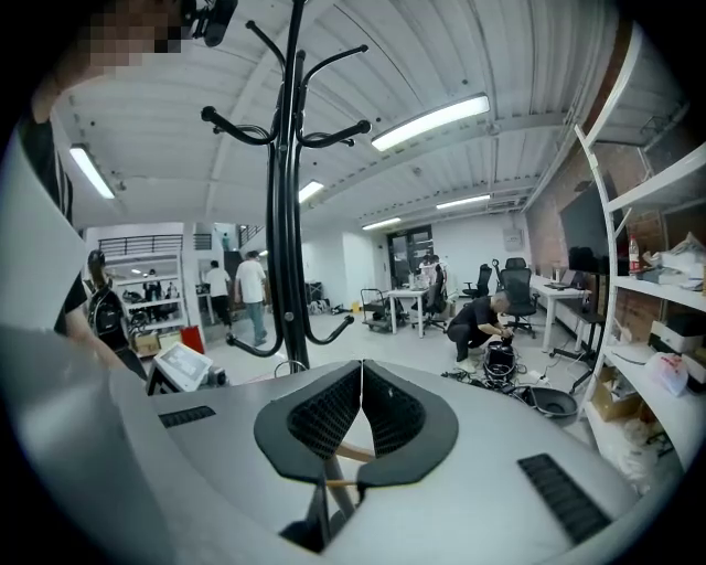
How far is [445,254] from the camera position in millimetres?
4722

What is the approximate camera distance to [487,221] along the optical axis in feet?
12.954

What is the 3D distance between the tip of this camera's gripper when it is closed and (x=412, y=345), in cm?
254.3

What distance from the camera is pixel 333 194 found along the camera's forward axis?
9.935 ft

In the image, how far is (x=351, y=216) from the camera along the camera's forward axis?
476.8 cm

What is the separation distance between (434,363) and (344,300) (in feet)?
10.834

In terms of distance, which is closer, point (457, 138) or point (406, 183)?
point (457, 138)

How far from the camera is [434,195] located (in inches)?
145.35

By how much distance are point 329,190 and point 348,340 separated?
290.6 cm

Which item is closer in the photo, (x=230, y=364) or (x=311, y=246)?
(x=230, y=364)

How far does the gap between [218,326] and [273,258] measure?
4416mm

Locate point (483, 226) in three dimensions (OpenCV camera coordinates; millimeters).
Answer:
(3567, -1521, 4021)

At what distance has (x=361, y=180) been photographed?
2.597m

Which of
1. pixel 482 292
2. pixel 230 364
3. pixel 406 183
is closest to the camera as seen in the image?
pixel 230 364

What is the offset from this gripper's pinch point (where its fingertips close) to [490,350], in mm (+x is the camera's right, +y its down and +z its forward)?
(1546, 783, 1469)

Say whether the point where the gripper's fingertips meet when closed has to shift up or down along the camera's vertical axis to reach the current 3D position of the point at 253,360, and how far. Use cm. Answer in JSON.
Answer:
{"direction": "down", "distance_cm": 117.9}

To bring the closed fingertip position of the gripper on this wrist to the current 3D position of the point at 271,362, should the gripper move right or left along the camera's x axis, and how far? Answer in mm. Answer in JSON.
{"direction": "left", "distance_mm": 1270}

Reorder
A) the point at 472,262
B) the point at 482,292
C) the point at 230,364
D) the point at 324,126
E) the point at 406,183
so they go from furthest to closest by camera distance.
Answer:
the point at 472,262
the point at 482,292
the point at 406,183
the point at 230,364
the point at 324,126

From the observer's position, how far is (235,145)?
4.478 ft

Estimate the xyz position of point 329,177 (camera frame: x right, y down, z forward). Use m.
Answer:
(-0.541, -1.822, 2.656)

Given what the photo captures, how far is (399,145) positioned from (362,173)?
2.652 ft

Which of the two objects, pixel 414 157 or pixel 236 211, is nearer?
pixel 414 157

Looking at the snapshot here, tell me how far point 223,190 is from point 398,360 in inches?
153.22

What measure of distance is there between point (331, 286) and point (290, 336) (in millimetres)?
4835

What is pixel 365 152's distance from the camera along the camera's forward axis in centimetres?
210.8

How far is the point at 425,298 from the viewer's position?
272.9 cm

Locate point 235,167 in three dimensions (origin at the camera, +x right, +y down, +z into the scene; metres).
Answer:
(-1.804, -1.633, 1.803)
